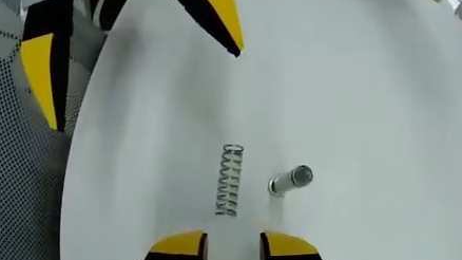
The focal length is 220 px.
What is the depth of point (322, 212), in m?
0.155
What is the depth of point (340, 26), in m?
0.220
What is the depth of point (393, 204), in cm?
15.4
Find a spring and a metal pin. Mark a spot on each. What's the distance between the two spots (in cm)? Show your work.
Spring: at (232, 151), depth ~ 17.0 cm
Metal pin: at (300, 177), depth ~ 10.6 cm
Gap in the image plane ~ 3.3 cm
Depth gap = 17.0 - 10.6 = 6.4 cm
Straight-line distance = sqrt(gap in the image plane**2 + depth gap**2) = sqrt(3.3**2 + 6.4**2) = 7.2 cm
